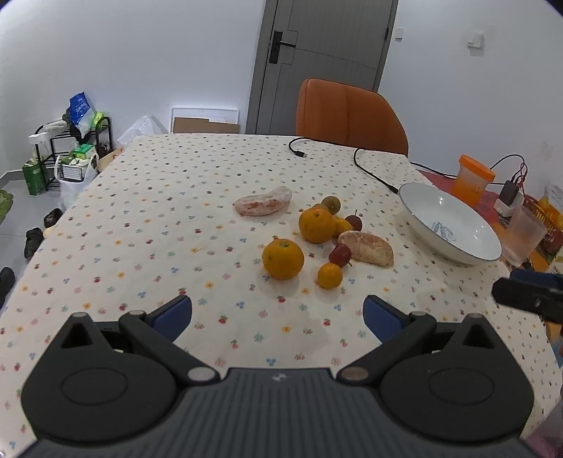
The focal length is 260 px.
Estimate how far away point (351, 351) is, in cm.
19.6
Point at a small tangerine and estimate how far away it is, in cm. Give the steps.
Location: (330, 276)
Opposite edges: (325, 289), (333, 263)
Size in the image = √((333 - 325)² + (289 - 263)²) = 27 px
Physical size ≈ 2.6 cm
Depth = focal length · physical size / size in the image = 260 · 2.6 / 27 = 25.0 cm
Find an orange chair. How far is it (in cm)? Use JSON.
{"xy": [347, 114], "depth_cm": 76.1}
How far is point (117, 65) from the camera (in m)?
1.23
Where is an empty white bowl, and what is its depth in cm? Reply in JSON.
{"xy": [450, 225], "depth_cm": 39.9}
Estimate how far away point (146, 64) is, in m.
1.29
